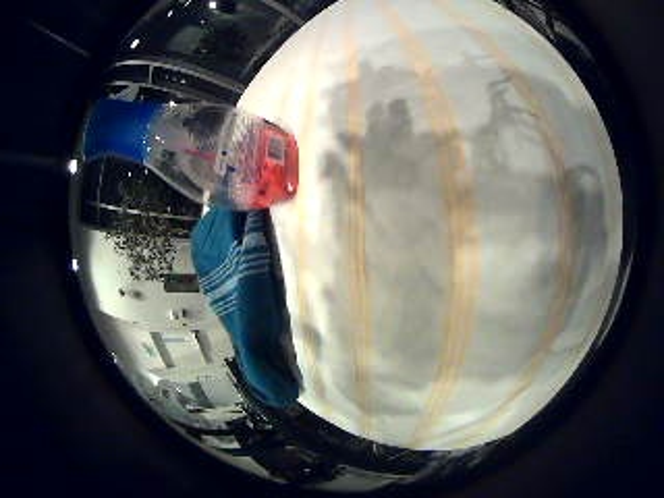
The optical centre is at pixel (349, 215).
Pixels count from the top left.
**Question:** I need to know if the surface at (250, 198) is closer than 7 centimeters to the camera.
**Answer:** nope

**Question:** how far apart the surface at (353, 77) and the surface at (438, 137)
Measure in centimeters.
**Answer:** 11.3 centimeters

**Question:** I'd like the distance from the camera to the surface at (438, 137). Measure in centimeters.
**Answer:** 8.2 centimeters

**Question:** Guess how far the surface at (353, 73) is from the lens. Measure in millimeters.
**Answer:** 130 millimeters

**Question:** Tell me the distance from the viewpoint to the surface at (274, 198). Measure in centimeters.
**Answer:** 13.3 centimeters

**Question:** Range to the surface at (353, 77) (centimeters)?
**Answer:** 12.9 centimeters

